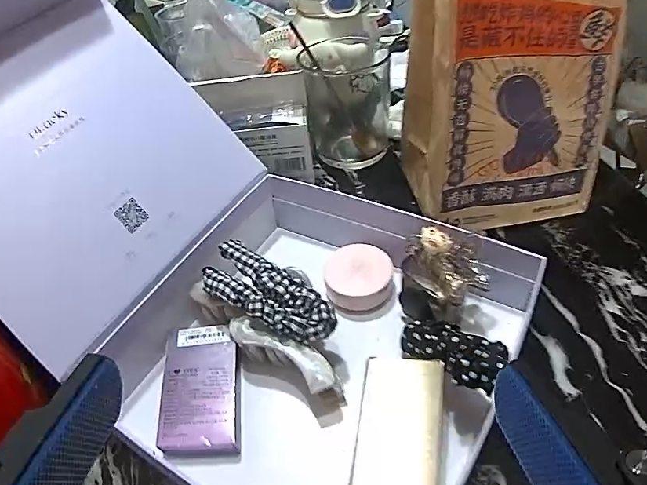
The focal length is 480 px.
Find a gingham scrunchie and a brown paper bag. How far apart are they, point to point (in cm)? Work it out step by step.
Gingham scrunchie: pixel (273, 296), depth: about 29.1 cm
Brown paper bag: pixel (517, 27), depth: about 27.3 cm
Gap in the image plane: about 23.3 cm
Depth gap = 29.1 - 27.3 = 1.8 cm
Total distance = sqrt(gap in the image plane^2 + depth gap^2) = sqrt(23.3^2 + 1.8^2) = 23.4 cm
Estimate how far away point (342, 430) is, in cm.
27.5
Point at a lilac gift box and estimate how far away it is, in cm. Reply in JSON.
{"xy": [81, 186], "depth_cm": 29.6}
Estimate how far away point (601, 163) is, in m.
0.436
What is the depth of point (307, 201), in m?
0.375
